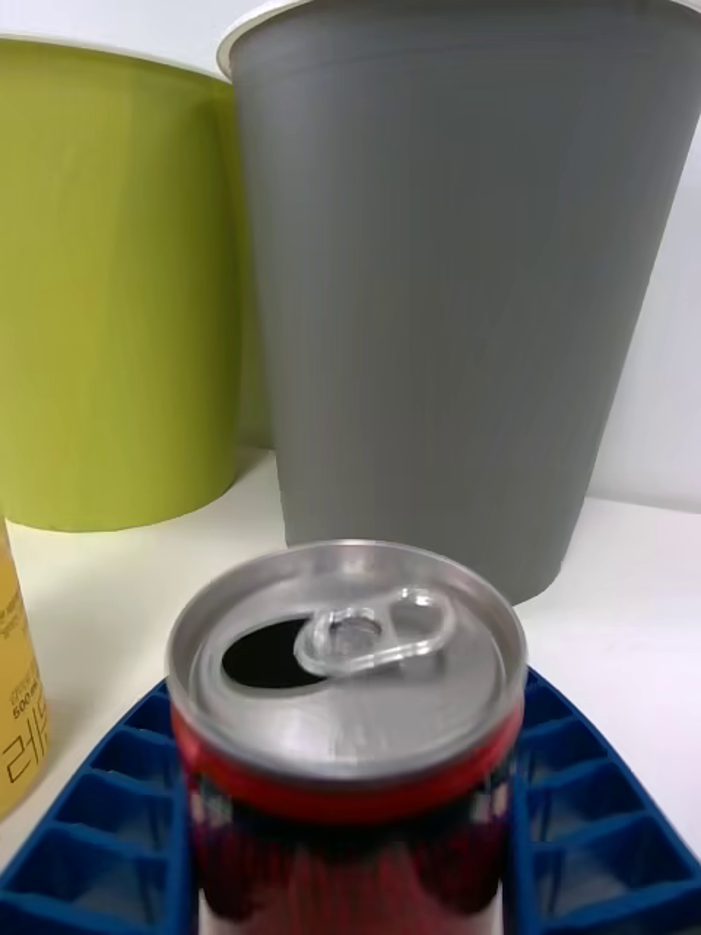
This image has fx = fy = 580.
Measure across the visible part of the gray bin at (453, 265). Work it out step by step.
Real size ≈ 15.9 cm
Edges: (259, 300), (641, 300)
Size in pixels = 641 − 259 = 382 px
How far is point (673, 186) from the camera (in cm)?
21.2
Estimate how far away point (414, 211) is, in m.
0.188
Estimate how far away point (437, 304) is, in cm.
20.1
